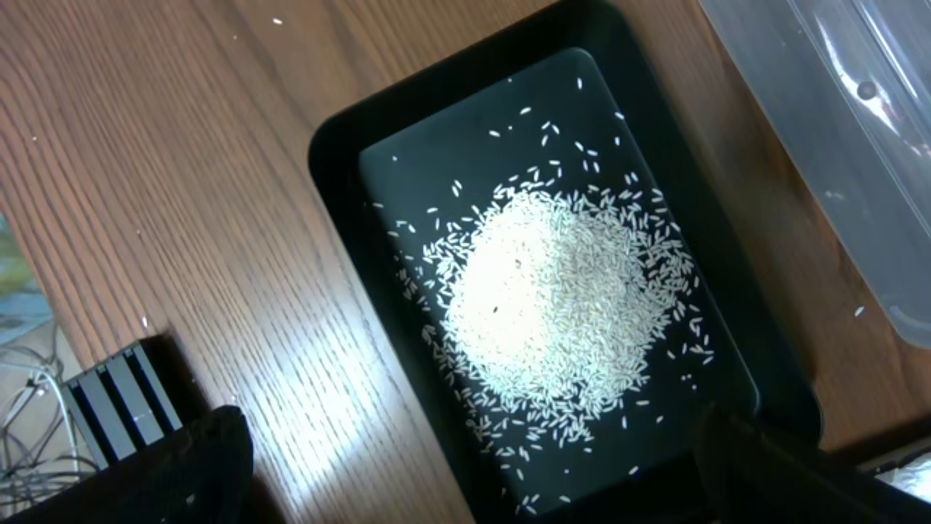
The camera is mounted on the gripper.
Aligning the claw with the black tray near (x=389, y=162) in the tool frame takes 0.049 meters left and 0.001 meters up.
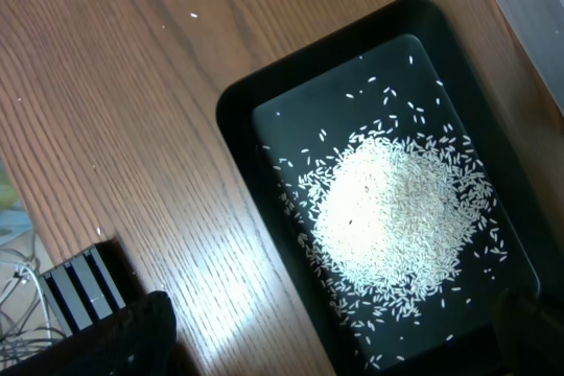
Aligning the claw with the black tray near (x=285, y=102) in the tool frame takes 0.039 meters left and 0.011 meters up.
